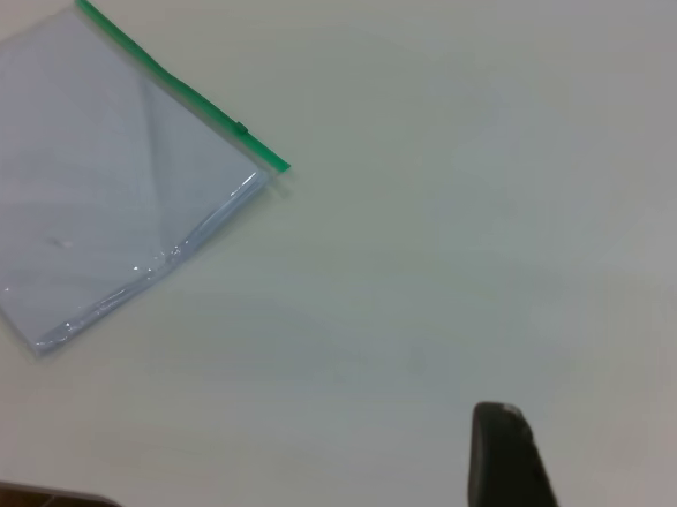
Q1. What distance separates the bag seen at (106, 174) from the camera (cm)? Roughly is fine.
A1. about 60cm

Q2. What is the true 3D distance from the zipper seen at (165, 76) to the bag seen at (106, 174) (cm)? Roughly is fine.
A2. about 12cm

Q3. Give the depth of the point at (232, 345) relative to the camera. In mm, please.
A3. about 515mm

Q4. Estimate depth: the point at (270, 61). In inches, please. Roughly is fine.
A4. about 27in

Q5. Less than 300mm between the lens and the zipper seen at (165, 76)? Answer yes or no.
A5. no

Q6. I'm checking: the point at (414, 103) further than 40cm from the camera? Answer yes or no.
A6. yes

